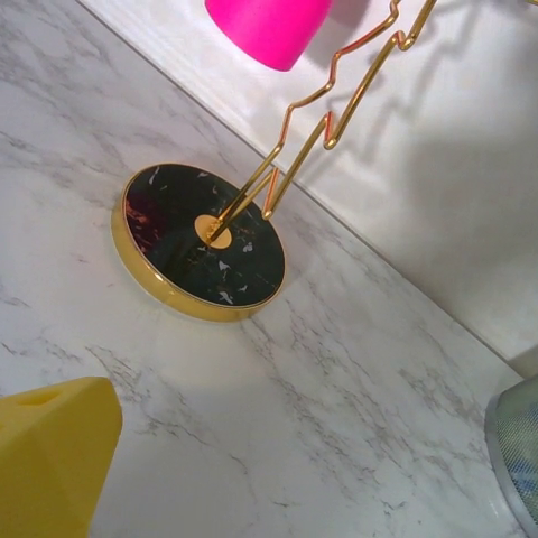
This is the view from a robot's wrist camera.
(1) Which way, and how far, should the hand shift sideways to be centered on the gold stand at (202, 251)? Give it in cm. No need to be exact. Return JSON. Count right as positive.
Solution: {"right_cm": -11}
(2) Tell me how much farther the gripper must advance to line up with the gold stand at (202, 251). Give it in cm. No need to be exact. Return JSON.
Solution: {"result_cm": 24}
